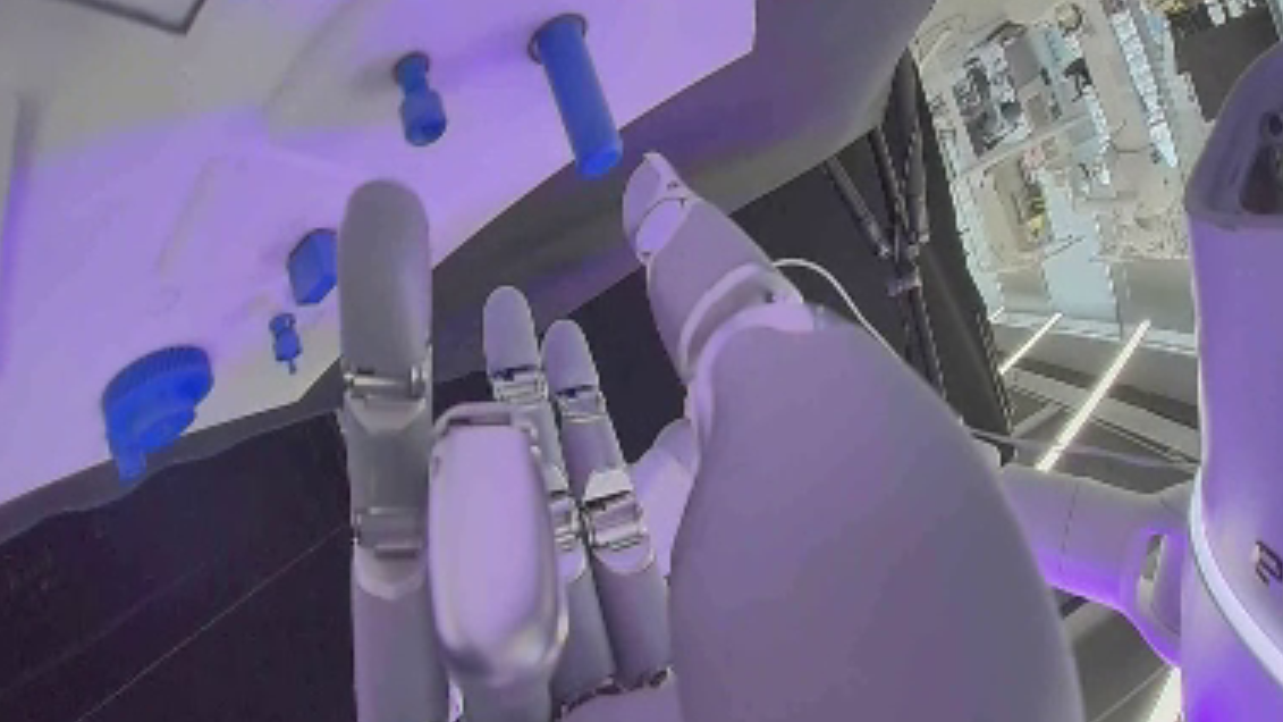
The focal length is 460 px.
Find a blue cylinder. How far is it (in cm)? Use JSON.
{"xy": [563, 45], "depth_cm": 12.2}
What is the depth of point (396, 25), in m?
0.09
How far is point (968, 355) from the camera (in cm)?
144.0
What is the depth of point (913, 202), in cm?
59.7
